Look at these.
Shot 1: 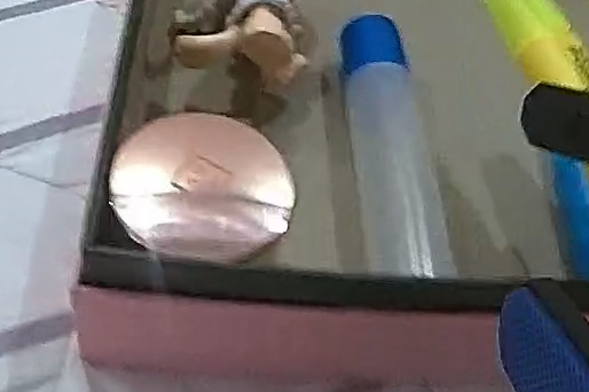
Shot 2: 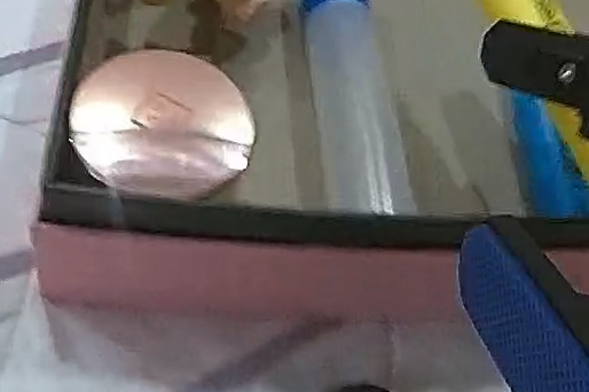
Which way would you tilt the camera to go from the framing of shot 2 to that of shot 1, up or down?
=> Up.
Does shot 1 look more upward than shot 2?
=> Yes.
